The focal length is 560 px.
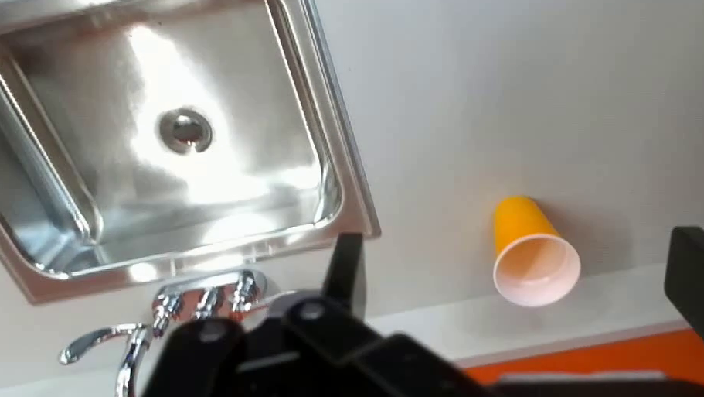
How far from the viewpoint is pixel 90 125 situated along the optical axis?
2.543 ft

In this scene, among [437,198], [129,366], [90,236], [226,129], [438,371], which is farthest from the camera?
[90,236]

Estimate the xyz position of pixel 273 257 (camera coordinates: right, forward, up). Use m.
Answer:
(-0.101, 0.749, -0.076)

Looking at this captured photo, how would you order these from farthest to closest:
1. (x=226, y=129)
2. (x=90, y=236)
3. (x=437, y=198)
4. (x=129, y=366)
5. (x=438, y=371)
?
1. (x=90, y=236)
2. (x=226, y=129)
3. (x=437, y=198)
4. (x=129, y=366)
5. (x=438, y=371)

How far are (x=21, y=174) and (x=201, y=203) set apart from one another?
223mm

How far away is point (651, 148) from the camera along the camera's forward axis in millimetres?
630

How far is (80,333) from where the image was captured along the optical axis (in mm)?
827

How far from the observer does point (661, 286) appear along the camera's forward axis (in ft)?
2.234

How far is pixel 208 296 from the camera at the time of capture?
0.747 meters

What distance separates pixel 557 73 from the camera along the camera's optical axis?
1.960 ft

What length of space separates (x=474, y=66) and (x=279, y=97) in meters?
0.255

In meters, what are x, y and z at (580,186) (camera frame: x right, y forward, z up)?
(0.279, 0.663, 0.014)

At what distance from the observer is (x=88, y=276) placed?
0.780 meters

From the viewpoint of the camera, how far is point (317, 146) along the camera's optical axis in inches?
29.12

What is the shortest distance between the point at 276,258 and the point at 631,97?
0.475 metres

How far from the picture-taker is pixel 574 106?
613 mm

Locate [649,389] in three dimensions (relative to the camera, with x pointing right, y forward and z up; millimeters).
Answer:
(48, 87, -31)

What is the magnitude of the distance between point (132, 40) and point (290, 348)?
0.684m

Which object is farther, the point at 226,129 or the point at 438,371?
the point at 226,129

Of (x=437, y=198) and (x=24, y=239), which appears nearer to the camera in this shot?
(x=437, y=198)

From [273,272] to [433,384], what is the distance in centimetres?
68.8

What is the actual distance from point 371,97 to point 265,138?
0.621ft

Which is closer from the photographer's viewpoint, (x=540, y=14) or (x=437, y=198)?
(x=540, y=14)
